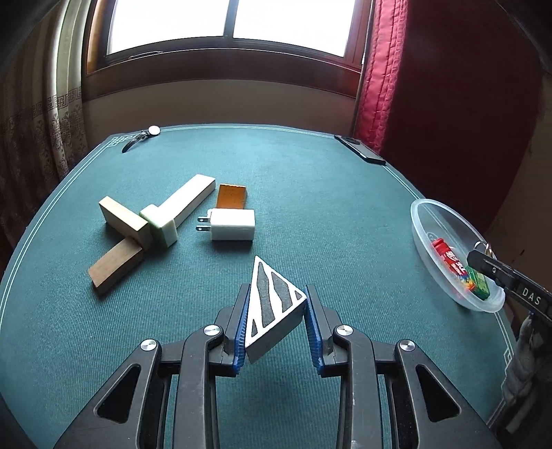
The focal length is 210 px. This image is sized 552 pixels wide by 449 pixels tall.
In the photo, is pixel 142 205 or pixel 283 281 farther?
pixel 142 205

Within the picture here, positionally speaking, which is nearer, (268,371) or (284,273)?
(268,371)

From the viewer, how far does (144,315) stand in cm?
13.8

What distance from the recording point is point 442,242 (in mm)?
227

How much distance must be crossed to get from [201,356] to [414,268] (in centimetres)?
25.5

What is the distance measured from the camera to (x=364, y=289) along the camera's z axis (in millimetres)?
192

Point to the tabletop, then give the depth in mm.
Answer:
[310,193], 299 mm

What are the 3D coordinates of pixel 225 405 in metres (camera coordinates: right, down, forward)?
(-0.034, 0.115, 0.105)

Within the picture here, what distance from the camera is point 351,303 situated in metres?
0.179

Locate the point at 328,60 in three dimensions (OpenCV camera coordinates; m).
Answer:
(0.207, -0.682, 0.608)

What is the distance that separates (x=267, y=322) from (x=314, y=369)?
8.0 cm

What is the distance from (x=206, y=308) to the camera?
156mm

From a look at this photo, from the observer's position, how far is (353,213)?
0.281 meters

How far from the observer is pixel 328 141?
0.512 metres

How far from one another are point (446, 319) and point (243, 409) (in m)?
0.230

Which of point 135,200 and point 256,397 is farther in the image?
point 135,200

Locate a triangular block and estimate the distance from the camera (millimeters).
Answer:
(274, 304), 99 millimeters

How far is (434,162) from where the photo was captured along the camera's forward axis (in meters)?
0.577

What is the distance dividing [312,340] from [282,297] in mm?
27
